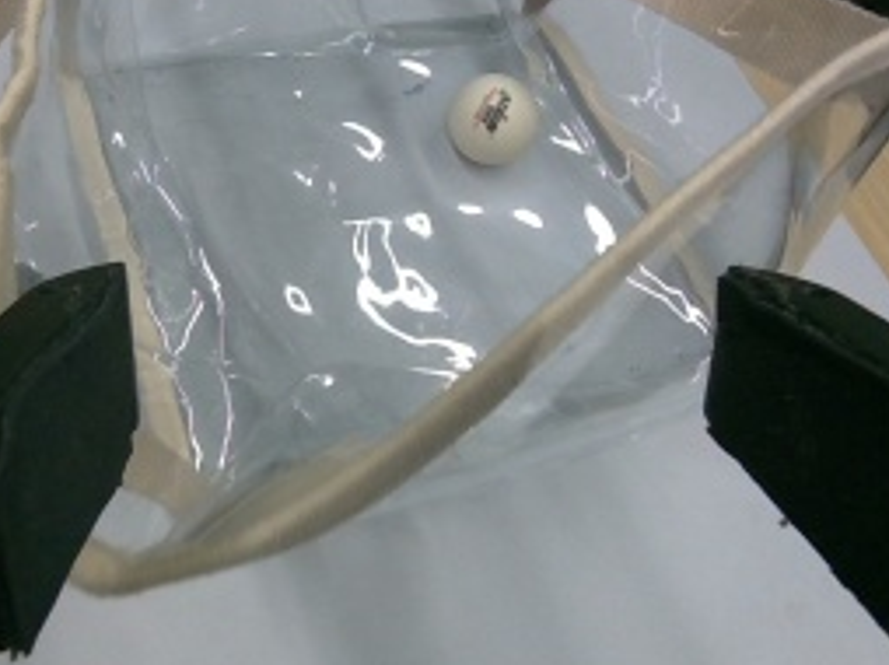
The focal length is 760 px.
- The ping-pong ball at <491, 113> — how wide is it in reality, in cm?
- Somewhere near 4 centimetres.
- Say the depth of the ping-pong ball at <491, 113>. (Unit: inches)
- 14 inches or so.
